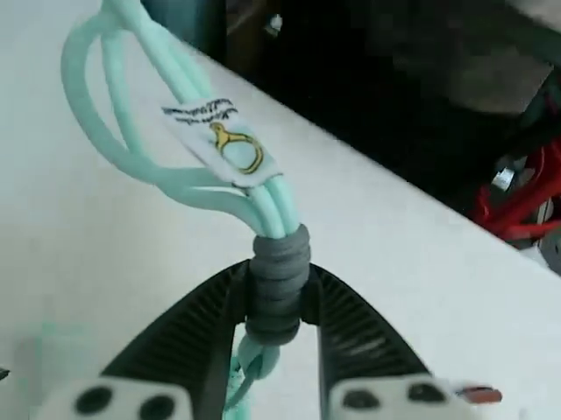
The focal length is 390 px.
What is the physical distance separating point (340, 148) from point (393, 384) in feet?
1.24

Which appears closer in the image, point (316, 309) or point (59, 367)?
point (316, 309)

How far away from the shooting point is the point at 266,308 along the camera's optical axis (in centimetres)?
12.6

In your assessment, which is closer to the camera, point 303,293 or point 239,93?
point 303,293

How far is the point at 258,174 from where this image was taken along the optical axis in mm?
113

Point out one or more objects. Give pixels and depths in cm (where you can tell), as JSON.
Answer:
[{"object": "grey collar", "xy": [279, 250], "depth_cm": 12.1}, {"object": "looped mint cord", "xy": [118, 87]}]

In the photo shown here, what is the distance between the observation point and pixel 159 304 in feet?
1.13

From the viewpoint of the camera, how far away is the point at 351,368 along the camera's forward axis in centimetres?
8.7

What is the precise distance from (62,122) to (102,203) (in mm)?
93

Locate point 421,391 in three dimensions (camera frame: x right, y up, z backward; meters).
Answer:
(0.026, -0.036, -0.078)

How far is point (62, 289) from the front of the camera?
330 millimetres

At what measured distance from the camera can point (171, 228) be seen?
1.207 ft

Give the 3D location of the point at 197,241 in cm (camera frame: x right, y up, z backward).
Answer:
(-8.5, -2.9, -37.0)

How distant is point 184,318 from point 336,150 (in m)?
0.36

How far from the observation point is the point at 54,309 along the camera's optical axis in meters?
0.32

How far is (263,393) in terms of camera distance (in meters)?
0.34

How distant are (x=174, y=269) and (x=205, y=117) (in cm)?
26.8

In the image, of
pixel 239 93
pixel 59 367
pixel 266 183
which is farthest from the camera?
pixel 239 93
